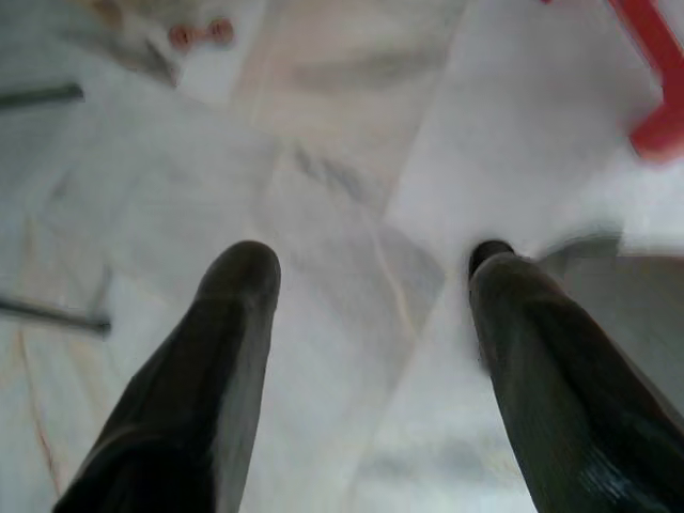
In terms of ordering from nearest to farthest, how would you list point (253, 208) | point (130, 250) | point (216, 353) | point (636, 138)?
point (216, 353) < point (636, 138) < point (253, 208) < point (130, 250)

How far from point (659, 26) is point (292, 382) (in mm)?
657

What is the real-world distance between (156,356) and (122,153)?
903 mm

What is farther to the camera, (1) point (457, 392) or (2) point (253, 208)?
(2) point (253, 208)

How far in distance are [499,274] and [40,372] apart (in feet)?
3.095

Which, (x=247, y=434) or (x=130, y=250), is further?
(x=130, y=250)

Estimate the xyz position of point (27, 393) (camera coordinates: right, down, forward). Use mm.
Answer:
(-580, 252, 793)

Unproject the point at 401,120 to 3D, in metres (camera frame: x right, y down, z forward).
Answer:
(0.090, -0.211, 0.668)

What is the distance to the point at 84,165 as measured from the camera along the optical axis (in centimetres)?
85.7

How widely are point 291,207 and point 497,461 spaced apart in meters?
0.484

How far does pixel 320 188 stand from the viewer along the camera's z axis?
68.7 centimetres

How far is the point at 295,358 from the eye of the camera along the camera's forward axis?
0.672m

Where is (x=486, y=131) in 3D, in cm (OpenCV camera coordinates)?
(21.4, -18.5, 64.1)

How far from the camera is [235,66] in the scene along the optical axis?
761 millimetres

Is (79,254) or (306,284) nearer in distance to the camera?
(306,284)

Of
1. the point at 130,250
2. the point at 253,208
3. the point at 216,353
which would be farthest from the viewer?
the point at 130,250

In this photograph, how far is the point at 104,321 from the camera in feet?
2.614

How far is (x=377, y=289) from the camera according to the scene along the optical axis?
65.6 centimetres

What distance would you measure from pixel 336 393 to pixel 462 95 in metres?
0.490

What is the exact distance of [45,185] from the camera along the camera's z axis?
86.7 cm

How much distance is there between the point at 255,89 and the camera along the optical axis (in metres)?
0.741

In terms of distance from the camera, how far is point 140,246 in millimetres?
813

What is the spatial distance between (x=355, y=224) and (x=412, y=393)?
0.873 feet
